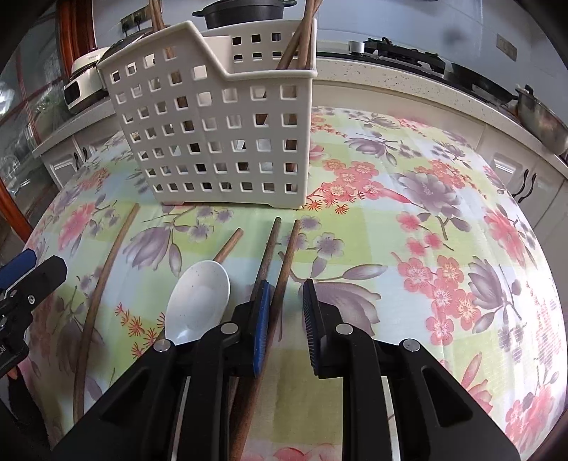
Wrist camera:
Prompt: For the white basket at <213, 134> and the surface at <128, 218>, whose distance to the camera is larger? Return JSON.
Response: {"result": "surface at <128, 218>"}

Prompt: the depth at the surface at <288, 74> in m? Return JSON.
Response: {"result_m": 0.092}

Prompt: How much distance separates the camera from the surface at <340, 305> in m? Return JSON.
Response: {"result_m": 0.126}

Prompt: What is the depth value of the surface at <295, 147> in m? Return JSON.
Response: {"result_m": 0.133}

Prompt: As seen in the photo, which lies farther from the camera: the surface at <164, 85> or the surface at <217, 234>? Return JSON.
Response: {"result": "surface at <217, 234>"}

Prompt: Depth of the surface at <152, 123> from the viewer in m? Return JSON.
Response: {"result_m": 0.119}

